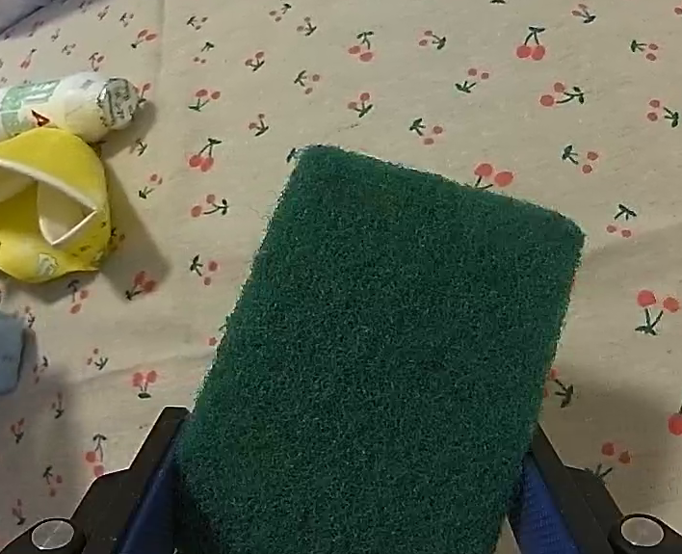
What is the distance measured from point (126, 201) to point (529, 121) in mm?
186

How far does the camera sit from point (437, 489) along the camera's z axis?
0.093 meters

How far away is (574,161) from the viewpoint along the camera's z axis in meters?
0.202

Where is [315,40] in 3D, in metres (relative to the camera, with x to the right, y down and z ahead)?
(-0.012, -0.113, 0.268)

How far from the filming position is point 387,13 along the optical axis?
0.850 feet

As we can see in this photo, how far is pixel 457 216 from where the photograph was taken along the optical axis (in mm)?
103

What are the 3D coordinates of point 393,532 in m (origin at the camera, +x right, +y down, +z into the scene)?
(0.009, 0.042, 0.092)

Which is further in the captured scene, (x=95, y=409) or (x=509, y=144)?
(x=95, y=409)

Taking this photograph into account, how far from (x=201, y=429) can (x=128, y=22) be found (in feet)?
1.030

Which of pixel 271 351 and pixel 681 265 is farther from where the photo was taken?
pixel 681 265

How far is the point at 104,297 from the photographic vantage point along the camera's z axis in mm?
256

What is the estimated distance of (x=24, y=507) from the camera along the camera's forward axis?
23.4cm

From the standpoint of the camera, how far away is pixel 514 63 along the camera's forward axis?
0.226 metres

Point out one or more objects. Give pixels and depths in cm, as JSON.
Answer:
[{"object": "green sponge", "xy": [383, 399], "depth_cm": 9.7}]

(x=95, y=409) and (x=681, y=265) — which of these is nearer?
(x=681, y=265)

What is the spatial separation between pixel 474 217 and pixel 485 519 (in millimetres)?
52

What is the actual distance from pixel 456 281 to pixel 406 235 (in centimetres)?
1.2

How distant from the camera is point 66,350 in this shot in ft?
0.837
